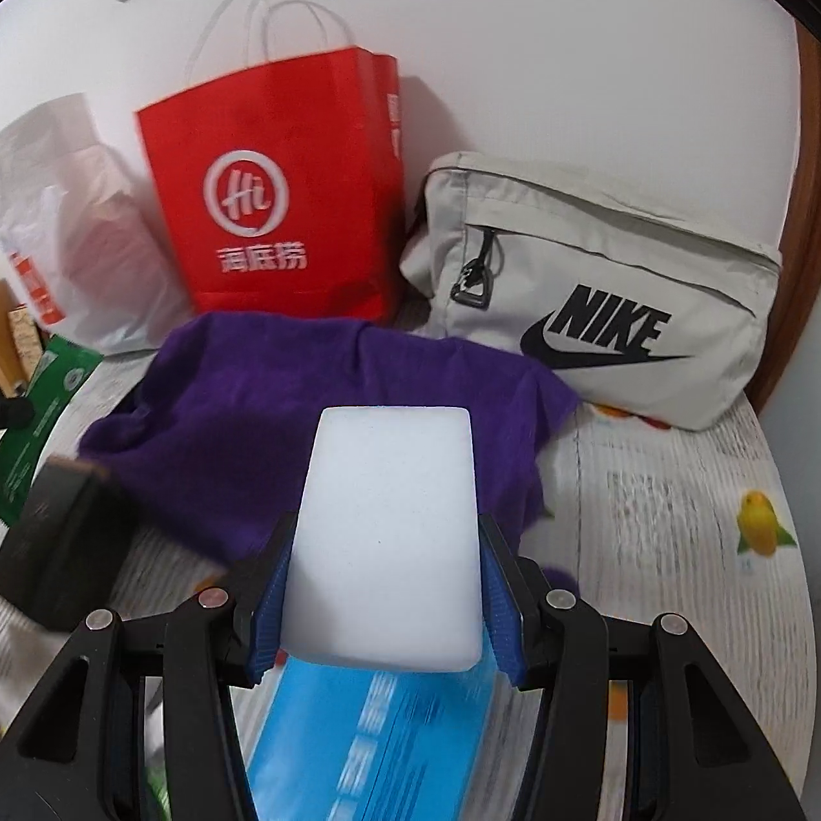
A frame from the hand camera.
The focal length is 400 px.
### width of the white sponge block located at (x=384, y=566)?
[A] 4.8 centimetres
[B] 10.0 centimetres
A

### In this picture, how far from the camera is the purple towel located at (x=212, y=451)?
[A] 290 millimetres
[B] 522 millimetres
A

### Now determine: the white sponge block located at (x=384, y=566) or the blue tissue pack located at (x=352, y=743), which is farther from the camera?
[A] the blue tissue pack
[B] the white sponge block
A

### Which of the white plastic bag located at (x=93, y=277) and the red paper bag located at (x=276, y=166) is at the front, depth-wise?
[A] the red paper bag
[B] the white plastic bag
A

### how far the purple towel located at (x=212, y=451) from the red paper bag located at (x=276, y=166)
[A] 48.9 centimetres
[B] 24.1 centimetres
B

